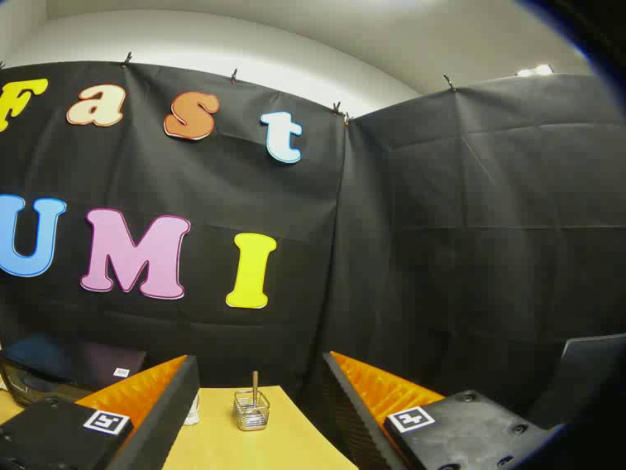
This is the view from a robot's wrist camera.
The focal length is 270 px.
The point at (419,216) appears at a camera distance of 87.5 cm.
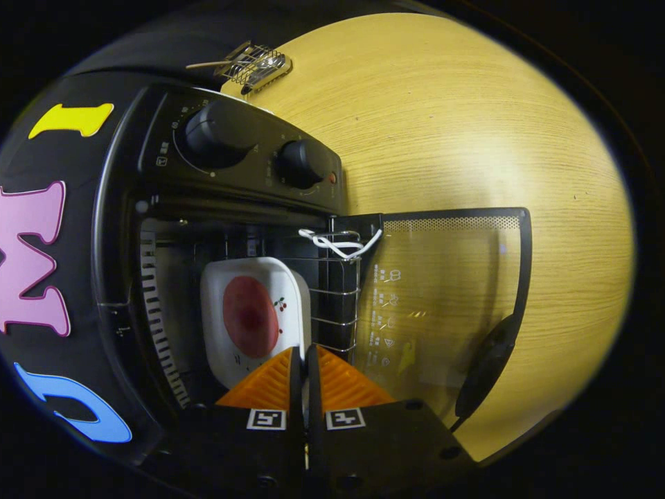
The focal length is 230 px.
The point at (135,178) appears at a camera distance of 6.6 cm.
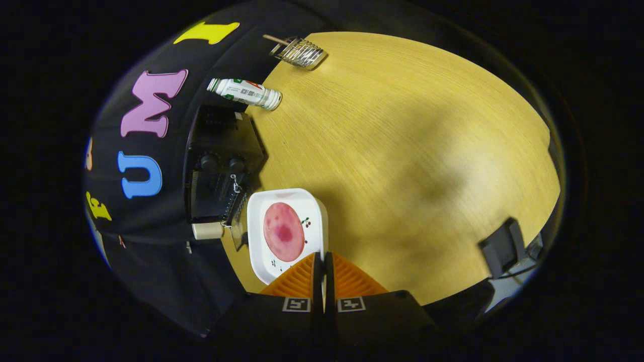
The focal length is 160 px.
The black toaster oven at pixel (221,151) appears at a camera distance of 28.4 cm.
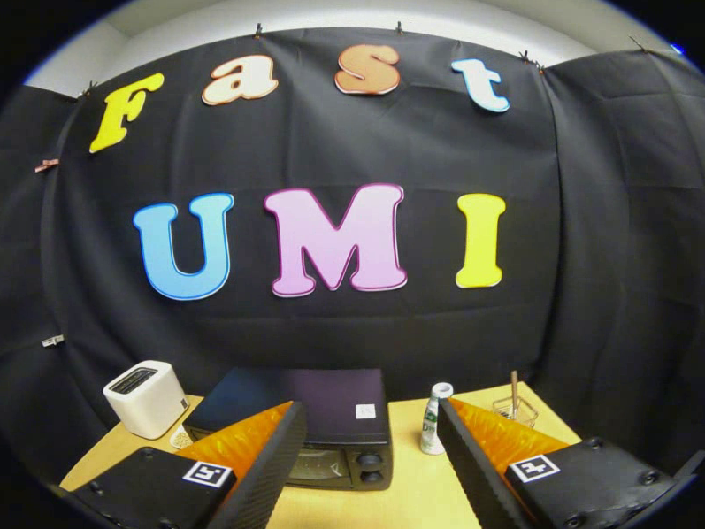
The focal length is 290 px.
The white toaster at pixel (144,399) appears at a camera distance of 46.8 cm.
